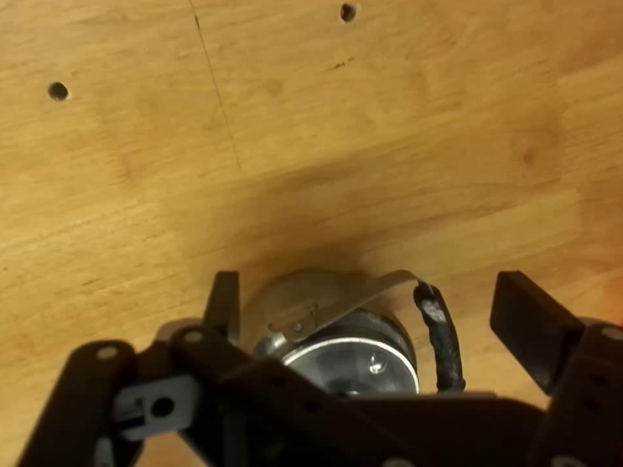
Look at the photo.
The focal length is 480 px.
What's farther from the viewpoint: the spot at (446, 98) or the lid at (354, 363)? The spot at (446, 98).
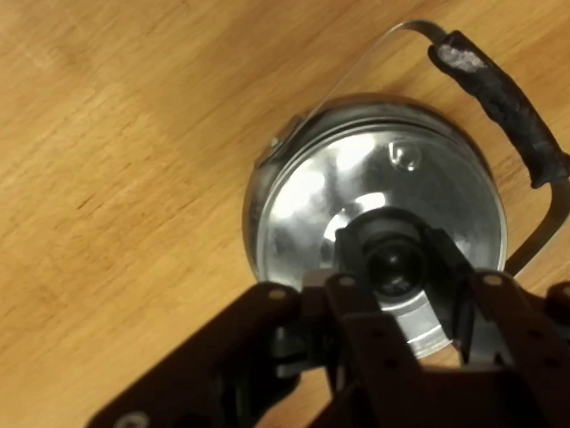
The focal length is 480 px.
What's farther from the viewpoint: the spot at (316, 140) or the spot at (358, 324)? The spot at (316, 140).
